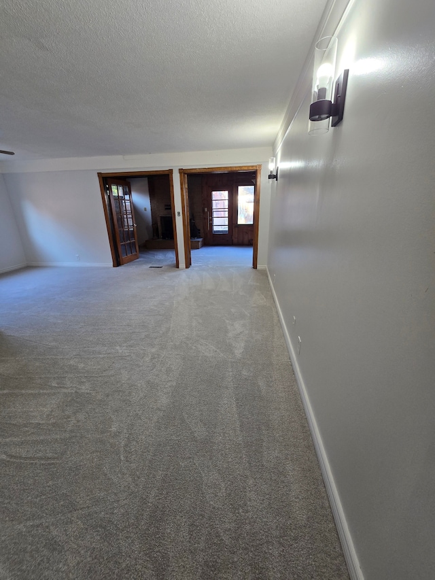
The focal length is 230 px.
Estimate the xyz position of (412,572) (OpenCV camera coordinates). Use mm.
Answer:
(476, 688, 565)

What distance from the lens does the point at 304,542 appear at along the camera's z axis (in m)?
0.97

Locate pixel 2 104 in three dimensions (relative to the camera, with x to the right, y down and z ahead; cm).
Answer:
(-230, -198, 248)

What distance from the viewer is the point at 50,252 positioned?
6.02 metres

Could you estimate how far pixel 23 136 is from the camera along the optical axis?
11.7 ft

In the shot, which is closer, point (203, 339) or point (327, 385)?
point (327, 385)

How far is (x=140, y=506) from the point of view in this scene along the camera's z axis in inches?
43.2

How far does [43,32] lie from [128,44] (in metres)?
0.52

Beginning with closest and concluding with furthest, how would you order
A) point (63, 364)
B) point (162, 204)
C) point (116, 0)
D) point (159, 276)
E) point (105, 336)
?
point (116, 0) → point (63, 364) → point (105, 336) → point (159, 276) → point (162, 204)

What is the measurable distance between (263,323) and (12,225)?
6755 millimetres

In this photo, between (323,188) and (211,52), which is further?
(211,52)

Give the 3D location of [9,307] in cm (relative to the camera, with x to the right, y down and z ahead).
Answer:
(-311, 26, 346)

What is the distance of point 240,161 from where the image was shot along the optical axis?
4688mm

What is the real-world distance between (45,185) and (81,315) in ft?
14.3

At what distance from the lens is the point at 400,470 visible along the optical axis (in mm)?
625

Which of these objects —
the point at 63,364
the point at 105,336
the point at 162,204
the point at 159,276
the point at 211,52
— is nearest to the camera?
the point at 211,52

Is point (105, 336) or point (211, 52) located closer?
point (211, 52)

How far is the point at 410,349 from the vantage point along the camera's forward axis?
61 cm

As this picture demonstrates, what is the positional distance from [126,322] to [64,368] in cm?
90

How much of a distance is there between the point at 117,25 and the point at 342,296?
2.08m

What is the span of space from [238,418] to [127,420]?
0.74 m

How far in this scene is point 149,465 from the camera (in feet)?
4.18

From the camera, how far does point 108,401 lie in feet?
5.62
